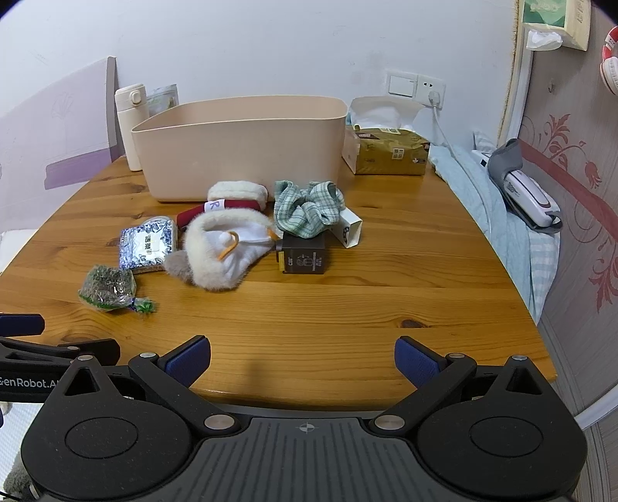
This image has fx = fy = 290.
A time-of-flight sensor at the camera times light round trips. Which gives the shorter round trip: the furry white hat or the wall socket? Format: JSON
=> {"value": "the furry white hat"}
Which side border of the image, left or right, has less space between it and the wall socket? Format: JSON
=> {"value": "right"}
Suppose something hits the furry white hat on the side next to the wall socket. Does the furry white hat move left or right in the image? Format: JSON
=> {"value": "left"}
